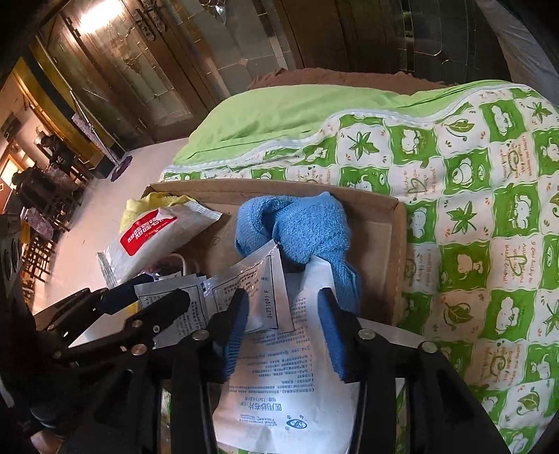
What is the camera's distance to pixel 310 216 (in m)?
0.158

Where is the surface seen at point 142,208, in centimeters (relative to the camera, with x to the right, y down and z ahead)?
(-17.1, -3.6, 22.1)

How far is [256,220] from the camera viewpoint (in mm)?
162

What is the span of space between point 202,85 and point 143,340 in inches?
52.71

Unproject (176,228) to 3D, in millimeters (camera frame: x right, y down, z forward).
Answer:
(-107, -10, 197)

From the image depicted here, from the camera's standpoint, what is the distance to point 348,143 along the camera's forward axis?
19.4 cm

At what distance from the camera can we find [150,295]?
5.22 inches

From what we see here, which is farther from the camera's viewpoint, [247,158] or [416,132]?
[247,158]

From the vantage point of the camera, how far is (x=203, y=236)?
0.239 metres

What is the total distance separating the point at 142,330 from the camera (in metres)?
0.081

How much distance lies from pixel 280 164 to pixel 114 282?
21.6 centimetres

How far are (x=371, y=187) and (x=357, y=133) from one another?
5.6cm

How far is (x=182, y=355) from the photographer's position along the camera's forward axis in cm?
6.0

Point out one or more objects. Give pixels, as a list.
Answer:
- bigger white printed pouch (290, 377)

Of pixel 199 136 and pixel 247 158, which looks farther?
pixel 199 136

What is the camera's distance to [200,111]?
113.6 cm

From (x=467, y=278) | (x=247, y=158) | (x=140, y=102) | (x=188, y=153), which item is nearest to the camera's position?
(x=467, y=278)

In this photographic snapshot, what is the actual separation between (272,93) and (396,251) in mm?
318
